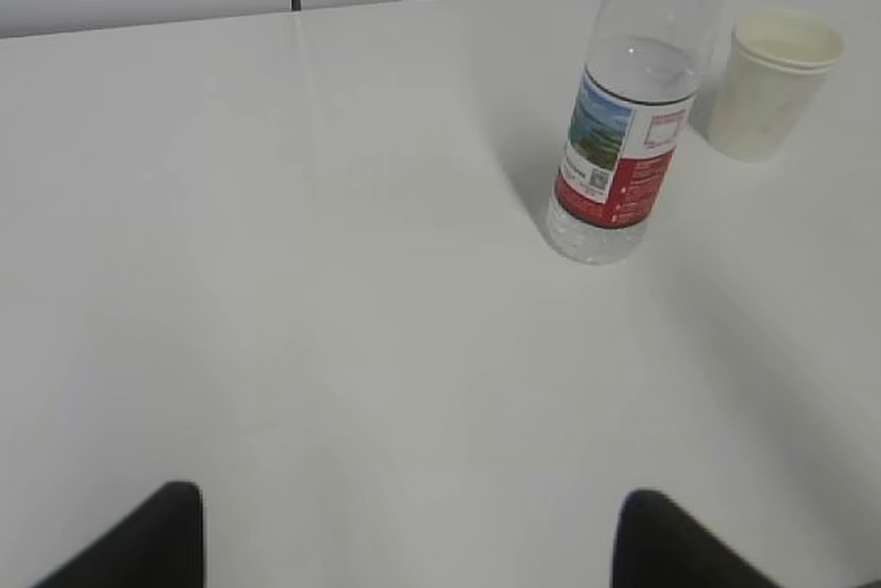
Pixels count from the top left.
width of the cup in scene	59 mm
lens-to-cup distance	518 mm
